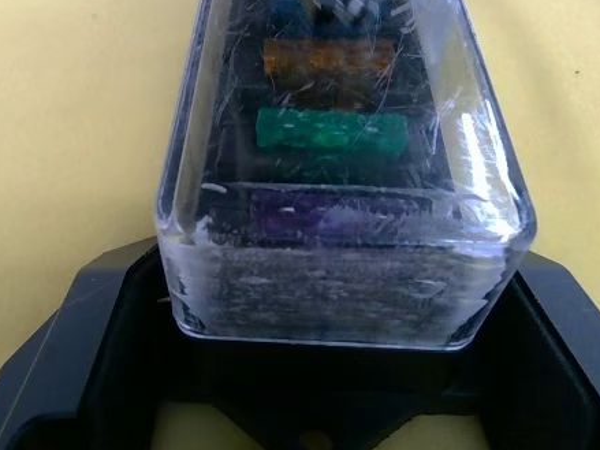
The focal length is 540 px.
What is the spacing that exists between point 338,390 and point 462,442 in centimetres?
2.1

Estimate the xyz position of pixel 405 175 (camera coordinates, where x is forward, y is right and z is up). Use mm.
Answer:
(62, 12, 6)

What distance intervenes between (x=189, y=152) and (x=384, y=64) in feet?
0.10

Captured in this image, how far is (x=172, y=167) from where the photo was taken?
0.194 ft

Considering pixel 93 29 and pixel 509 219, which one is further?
pixel 93 29

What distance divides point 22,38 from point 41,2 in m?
0.02

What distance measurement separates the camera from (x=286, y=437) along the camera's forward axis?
7.4cm

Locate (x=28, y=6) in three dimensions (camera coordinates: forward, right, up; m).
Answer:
(0.147, -0.079, 0.063)

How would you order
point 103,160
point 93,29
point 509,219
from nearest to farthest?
point 509,219 < point 103,160 < point 93,29

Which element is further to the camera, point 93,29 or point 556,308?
point 93,29

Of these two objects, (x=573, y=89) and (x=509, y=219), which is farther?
(x=573, y=89)

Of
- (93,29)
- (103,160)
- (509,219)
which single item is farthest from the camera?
(93,29)

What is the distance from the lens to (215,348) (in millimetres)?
68

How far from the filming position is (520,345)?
0.236 feet

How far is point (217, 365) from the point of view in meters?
0.07

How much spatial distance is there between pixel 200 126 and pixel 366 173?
2.0cm

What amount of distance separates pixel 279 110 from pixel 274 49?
1.2cm

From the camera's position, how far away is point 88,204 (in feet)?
0.34

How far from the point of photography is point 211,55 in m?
0.07

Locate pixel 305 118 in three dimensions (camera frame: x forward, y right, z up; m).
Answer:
(0.066, 0.001, 0.013)

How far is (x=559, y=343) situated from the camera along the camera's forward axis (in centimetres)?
6.6

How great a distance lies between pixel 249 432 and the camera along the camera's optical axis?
3.02 inches
